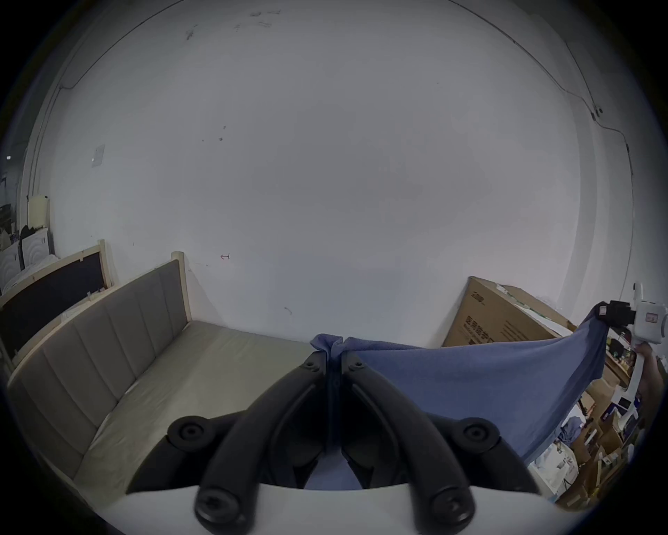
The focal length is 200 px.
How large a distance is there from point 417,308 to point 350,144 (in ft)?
2.768

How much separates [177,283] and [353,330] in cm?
93.1

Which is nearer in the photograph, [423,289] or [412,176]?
[412,176]

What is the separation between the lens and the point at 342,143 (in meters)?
0.708

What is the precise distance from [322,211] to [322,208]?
0.013 metres

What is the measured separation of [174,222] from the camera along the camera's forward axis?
76.5 cm

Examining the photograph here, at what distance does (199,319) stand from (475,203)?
1.600m

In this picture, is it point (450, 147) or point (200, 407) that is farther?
point (450, 147)

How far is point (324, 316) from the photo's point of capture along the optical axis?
94.6 centimetres

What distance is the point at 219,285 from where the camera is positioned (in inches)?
34.61

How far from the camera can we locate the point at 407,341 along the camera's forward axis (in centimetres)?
102.1

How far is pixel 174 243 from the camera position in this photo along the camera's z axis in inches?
31.41

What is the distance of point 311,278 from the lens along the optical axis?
88.4 centimetres

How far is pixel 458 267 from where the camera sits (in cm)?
89.6

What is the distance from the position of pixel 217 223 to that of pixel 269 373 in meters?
0.697

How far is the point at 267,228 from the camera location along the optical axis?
80.8 centimetres

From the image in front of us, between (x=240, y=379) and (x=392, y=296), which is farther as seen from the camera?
(x=392, y=296)

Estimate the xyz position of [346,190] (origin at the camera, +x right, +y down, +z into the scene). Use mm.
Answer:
(49, -322, 772)

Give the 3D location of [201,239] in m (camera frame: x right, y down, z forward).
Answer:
(-0.639, -0.137, 0.805)

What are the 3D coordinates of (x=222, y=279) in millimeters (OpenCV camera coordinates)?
(-549, 55, 870)

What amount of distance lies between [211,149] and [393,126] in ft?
2.661
